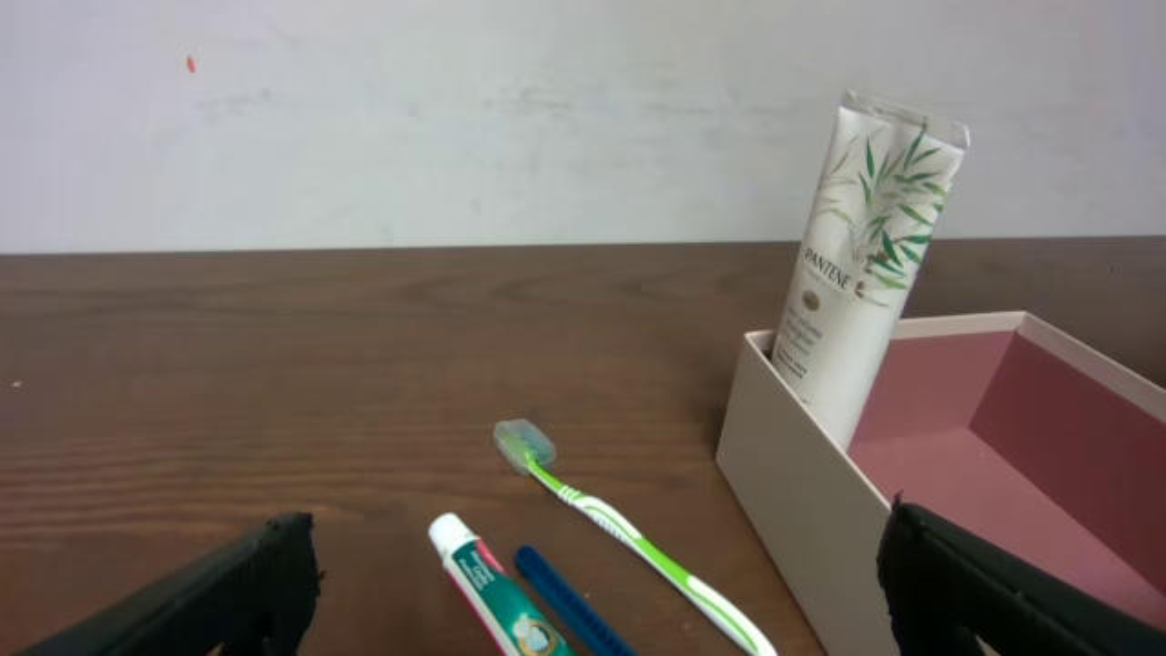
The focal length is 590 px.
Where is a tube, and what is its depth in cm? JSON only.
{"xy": [897, 146], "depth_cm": 22.8}
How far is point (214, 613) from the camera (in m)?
0.070
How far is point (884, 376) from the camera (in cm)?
35.6
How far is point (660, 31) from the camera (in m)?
0.537
